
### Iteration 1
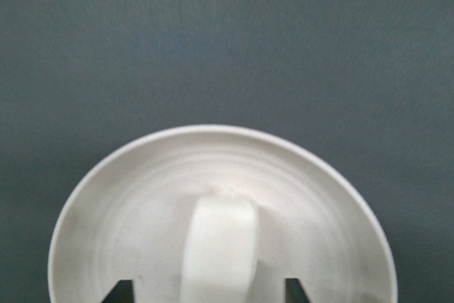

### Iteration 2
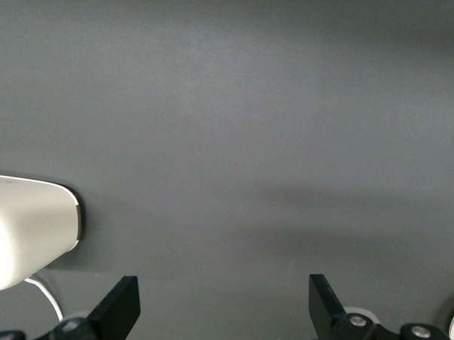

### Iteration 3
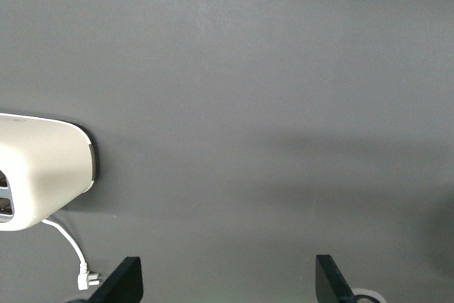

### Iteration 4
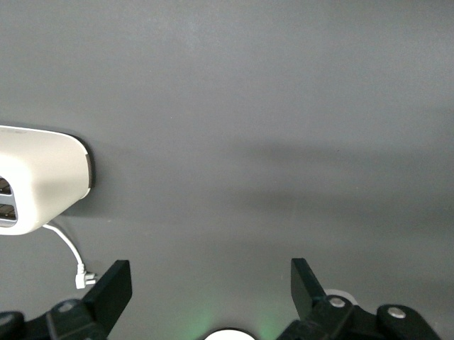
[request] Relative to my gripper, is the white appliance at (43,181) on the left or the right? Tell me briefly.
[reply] My answer: left.
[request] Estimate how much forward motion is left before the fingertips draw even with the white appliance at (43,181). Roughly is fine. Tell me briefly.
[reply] Still 24cm.
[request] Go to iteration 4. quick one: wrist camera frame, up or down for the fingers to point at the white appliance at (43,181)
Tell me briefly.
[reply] Up, as the camera sees it.
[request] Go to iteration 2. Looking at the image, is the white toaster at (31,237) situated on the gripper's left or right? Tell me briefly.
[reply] Confirmed: left.
